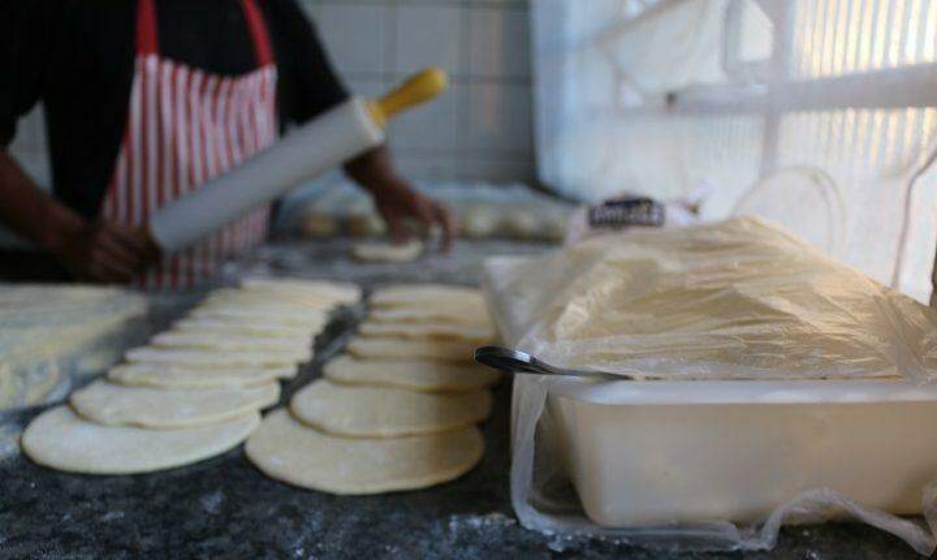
Of the yellow rolling pin handle at pixel (409, 94) and the point at (872, 358), which sits deeper in the scene?

yellow rolling pin handle at pixel (409, 94)

Kindly provide the distance between the rolling pin at pixel (289, 162) and the yellow rolling pin handle at pixel (409, 94). I need it in mm. Just the number.

150

closest to cam between the raw dough disc at pixel (359, 459) and the rolling pin at pixel (289, 162)?

raw dough disc

Estimate, in the real 3D scene, the distance from the point at (402, 473) to the raw dough disc at pixel (359, 459). I need it in mm. Just the number.

41

Work out how far the point at (143, 145) is from the camera's viewpoint. I need it in mm. Just the number.

1426

